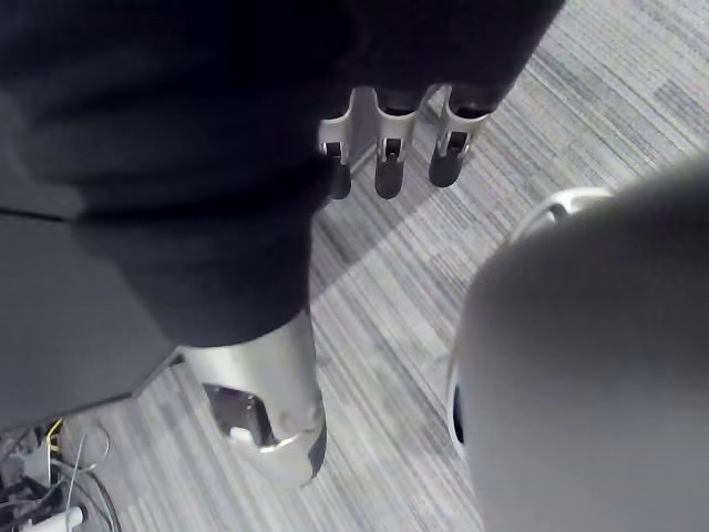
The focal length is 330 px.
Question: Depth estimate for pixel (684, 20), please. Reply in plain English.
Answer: The camera depth at pixel (684, 20) is 18 inches.

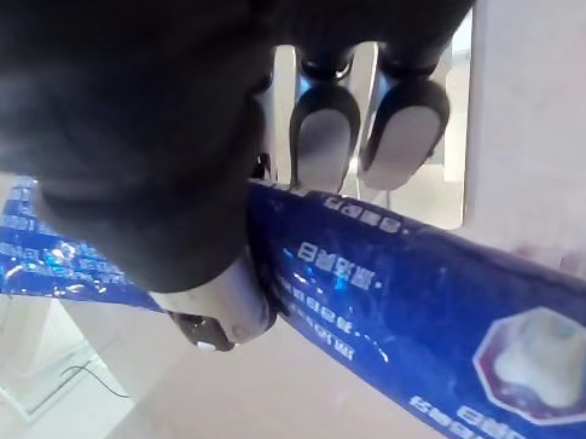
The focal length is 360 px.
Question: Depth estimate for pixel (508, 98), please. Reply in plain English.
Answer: The camera depth at pixel (508, 98) is 14 inches.

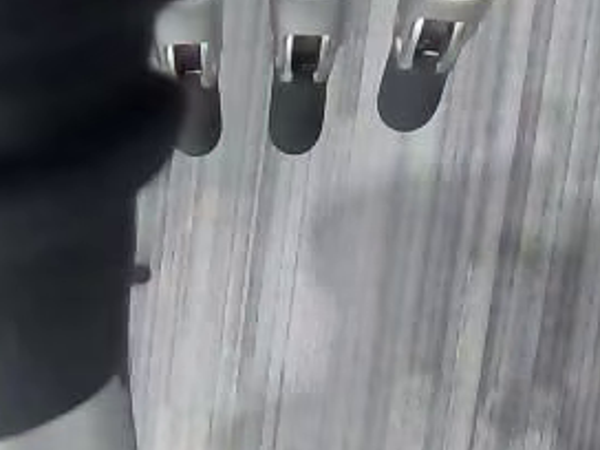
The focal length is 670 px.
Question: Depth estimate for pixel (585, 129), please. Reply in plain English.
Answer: The camera depth at pixel (585, 129) is 24 inches.

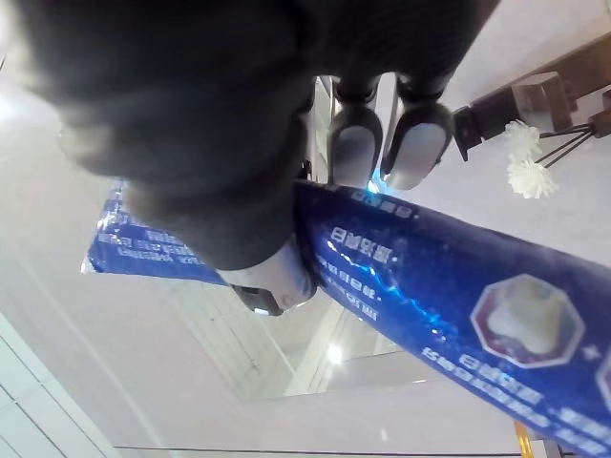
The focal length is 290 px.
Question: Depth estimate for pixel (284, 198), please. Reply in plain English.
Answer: The camera depth at pixel (284, 198) is 3 inches.

